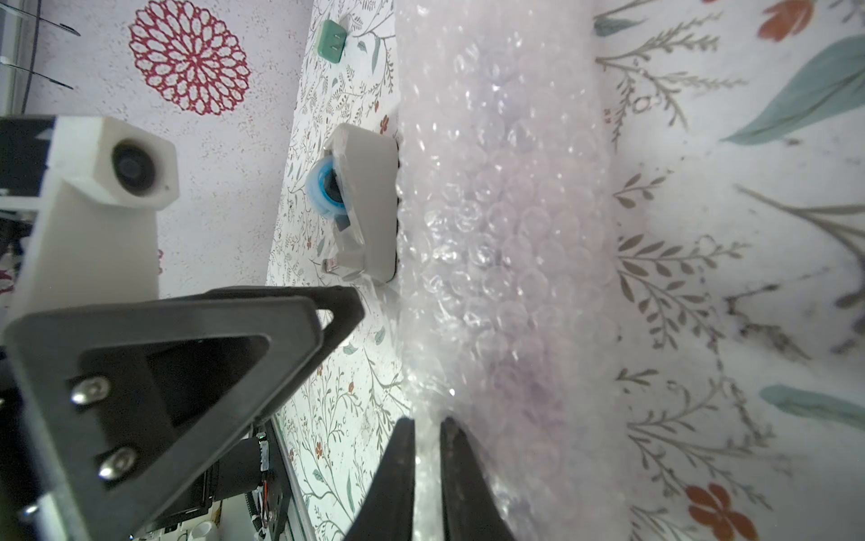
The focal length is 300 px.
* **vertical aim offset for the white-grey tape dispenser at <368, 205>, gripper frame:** Up by 1 in.
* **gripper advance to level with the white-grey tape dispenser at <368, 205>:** 6 in.
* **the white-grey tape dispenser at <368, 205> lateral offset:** Left by 2 in.
